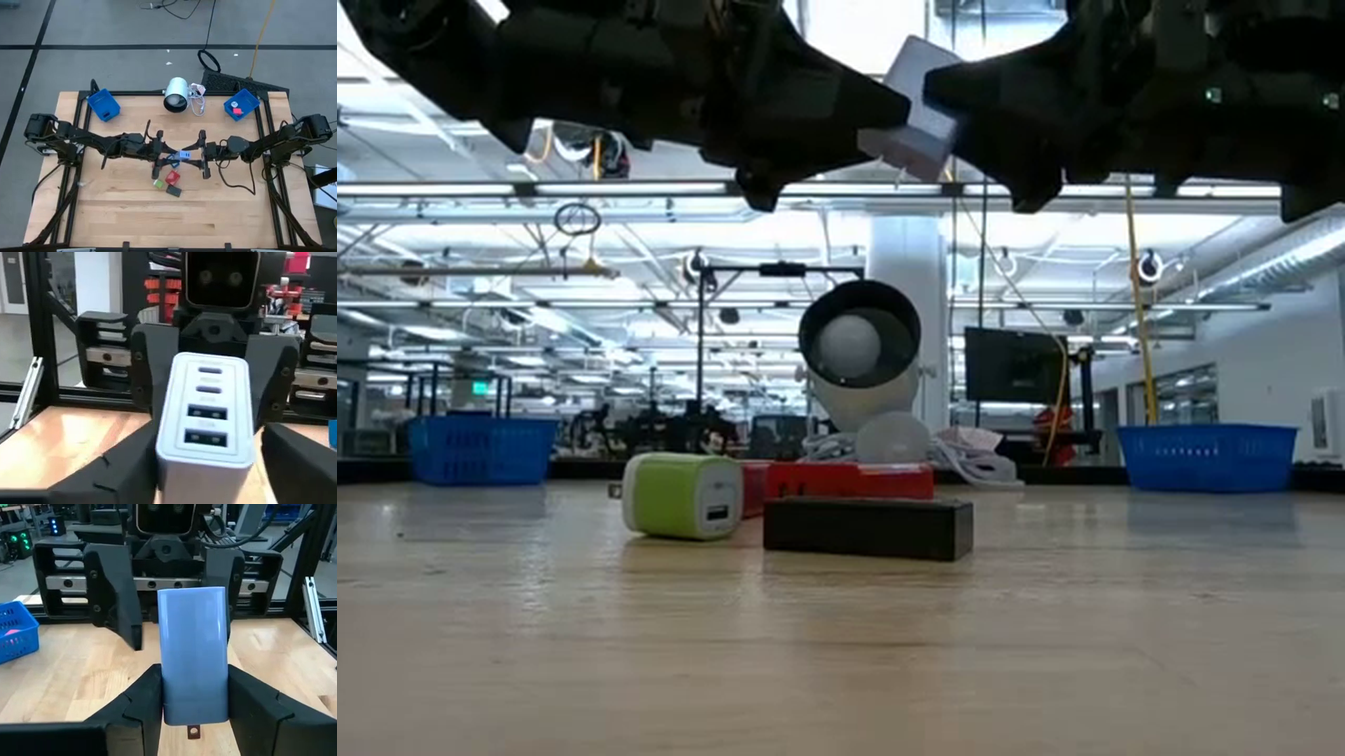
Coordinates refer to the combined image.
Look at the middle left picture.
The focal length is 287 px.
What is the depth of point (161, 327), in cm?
17.2
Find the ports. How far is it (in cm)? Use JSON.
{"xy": [206, 413], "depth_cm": 9.6}
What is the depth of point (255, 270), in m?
0.17
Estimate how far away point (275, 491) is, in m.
0.09
